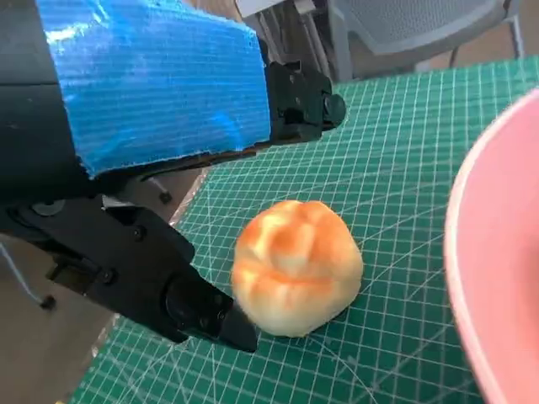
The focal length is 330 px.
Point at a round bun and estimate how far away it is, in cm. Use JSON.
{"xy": [296, 265], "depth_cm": 16.9}
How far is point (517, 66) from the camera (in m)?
0.272
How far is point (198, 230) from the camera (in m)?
0.279
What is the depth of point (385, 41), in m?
0.830
